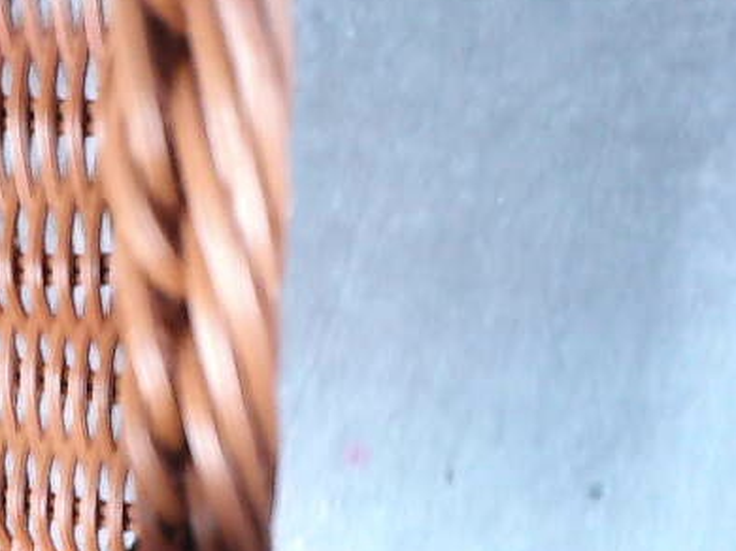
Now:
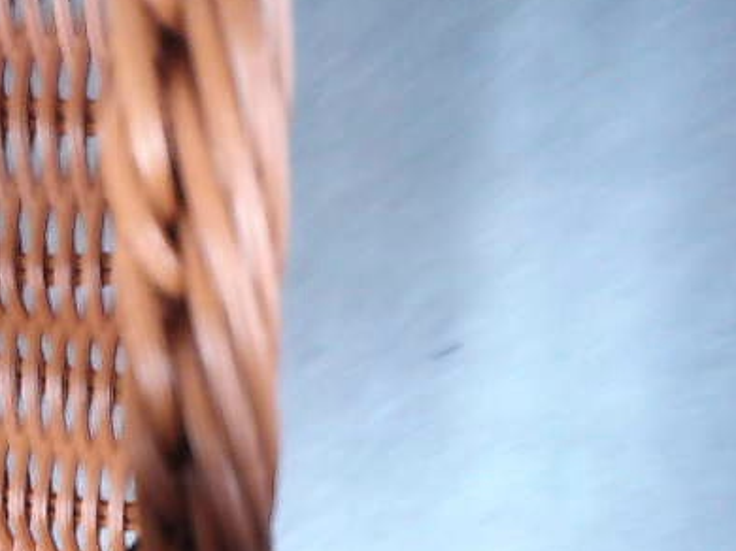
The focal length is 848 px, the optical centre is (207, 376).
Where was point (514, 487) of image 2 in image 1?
out of view
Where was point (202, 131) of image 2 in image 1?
moved
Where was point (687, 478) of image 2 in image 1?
out of view
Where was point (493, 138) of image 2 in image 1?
[661, 283]
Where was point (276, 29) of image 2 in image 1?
moved
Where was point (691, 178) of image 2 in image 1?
out of view
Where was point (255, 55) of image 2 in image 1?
moved
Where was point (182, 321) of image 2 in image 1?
moved
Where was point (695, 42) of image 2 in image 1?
out of view
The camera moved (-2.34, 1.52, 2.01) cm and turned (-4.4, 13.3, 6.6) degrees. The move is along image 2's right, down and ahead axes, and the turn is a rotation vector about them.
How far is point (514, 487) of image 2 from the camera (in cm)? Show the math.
Match in image 1: out of view, so can't triangulate
Depth ≈ 33.7 cm
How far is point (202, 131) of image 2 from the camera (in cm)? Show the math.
Match in image 1: it moved, so can't triangulate
Depth ≈ 7.4 cm
